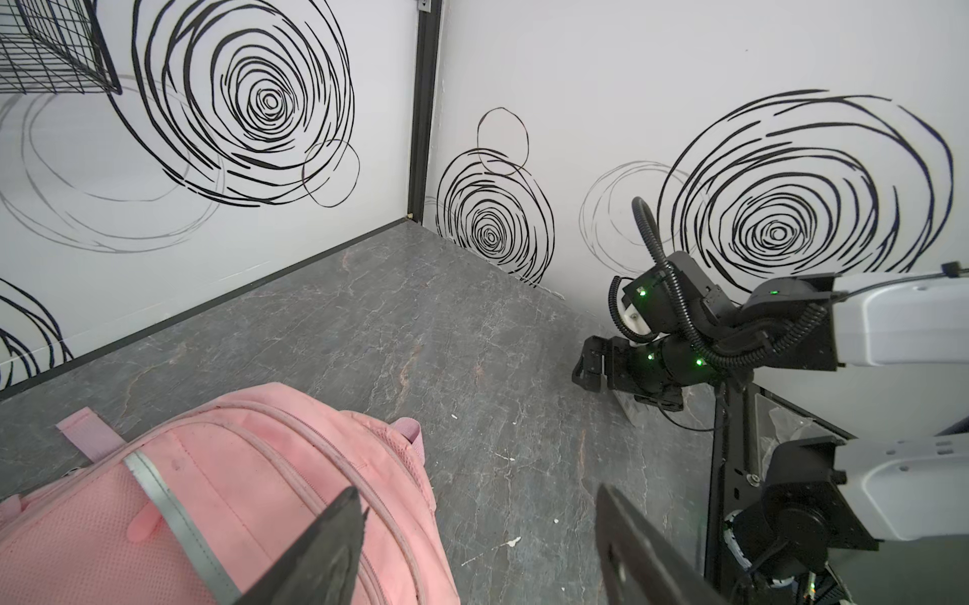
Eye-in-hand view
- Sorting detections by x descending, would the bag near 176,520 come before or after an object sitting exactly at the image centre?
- after
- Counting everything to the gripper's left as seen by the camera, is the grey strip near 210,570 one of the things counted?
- yes
